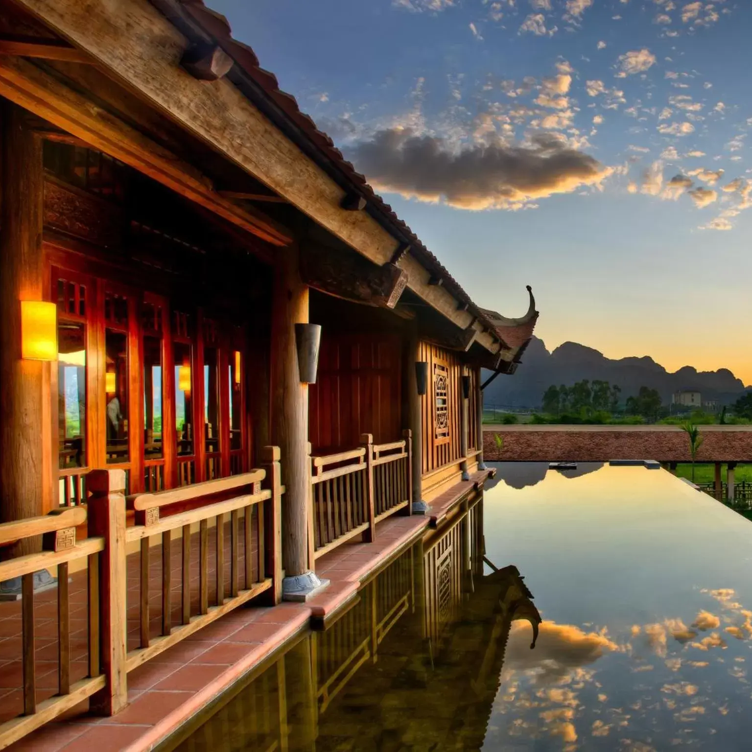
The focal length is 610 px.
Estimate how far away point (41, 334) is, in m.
3.693
